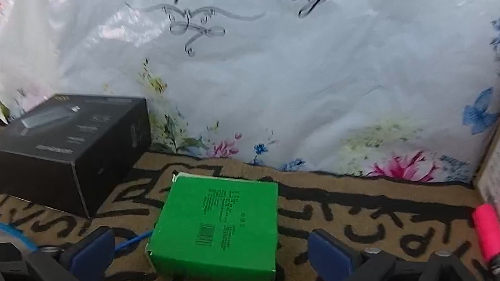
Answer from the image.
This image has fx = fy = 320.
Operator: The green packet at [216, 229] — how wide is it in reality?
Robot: Approx. 0.061 meters
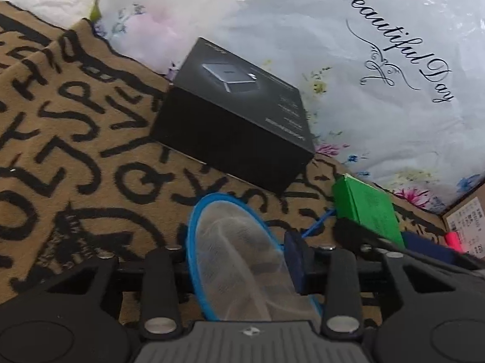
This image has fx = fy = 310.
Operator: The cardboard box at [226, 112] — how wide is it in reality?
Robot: Approx. 0.094 meters
